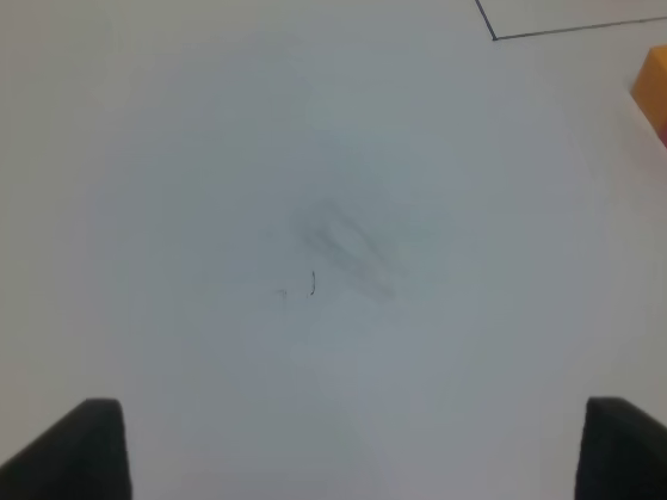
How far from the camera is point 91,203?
439mm

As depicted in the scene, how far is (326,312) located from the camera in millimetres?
399

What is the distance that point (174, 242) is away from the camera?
0.424 m

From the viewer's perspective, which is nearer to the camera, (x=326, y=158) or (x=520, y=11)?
(x=326, y=158)

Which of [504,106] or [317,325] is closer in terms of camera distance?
[317,325]

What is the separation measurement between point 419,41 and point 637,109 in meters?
0.156

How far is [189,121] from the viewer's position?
0.477m

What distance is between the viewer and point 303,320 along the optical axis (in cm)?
39.6

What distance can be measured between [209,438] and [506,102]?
11.52 inches

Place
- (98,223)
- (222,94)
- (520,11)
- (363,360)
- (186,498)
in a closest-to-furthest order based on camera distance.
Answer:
(186,498), (363,360), (98,223), (222,94), (520,11)

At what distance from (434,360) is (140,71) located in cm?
28.7

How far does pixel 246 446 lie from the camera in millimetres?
357

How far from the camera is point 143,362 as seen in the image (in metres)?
0.382

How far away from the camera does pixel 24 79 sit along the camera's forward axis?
496mm

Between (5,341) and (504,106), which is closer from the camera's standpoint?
(5,341)

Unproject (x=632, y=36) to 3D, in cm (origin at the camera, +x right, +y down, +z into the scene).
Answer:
(21.7, -15.5, 52.7)

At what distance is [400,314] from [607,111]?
213 millimetres

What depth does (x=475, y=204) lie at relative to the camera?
1.444 feet

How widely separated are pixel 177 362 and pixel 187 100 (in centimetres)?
19.1

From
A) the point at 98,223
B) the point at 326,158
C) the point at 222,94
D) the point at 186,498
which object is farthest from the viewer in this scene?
the point at 222,94

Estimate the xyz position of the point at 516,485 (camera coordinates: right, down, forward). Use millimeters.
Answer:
(87, 112, 348)

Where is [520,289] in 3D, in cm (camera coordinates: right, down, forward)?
(10.6, 2.2, 40.8)
